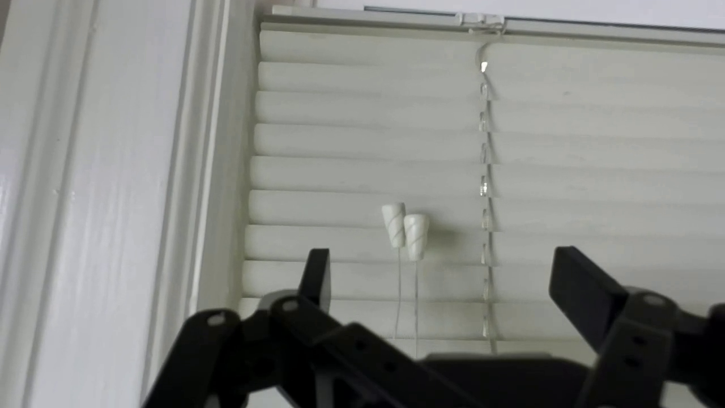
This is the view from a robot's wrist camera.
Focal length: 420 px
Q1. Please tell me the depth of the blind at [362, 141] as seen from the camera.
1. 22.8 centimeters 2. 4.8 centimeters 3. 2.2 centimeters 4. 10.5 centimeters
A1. 1

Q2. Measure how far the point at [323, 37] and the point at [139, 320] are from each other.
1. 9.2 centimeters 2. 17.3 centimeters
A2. 2

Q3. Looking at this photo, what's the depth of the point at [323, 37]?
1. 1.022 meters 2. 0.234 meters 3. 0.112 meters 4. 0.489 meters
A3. 2

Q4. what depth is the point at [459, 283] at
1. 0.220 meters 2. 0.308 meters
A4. 1

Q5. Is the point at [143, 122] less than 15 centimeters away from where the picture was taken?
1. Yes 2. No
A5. 2

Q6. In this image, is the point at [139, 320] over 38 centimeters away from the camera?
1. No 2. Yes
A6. 1

